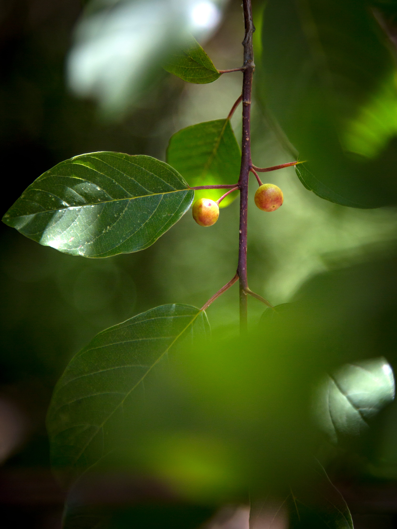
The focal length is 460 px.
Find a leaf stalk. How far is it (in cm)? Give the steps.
Location: (220, 292)
Opposite edges: (200, 310), (237, 275)
Size in pixels = √((237 - 200)² + (310 - 275)²) = 51 px
True size ≈ 1.5 cm
Distance = focal length × true size / size in pixels = 460 × 1.5 / 51 = 13.5 cm
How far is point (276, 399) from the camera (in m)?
0.057
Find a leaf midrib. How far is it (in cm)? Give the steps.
Location: (93, 203)
Opposite edges: (10, 218), (190, 189)
Size in pixels = √((190 - 10)² + (218 - 189)²) = 182 px
True size ≈ 5.2 cm
Distance = focal length × true size / size in pixels = 460 × 5.2 / 182 = 13.1 cm
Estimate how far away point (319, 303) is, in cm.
6.2
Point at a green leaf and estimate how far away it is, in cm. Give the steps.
Location: (112, 382)
Opposite edges: (52, 460), (176, 304)
Size in pixels = √((176 - 52)² + (460 - 304)²) = 199 px
True size ≈ 5.6 cm
Distance = focal length × true size / size in pixels = 460 × 5.6 / 199 = 12.9 cm
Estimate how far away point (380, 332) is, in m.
0.060
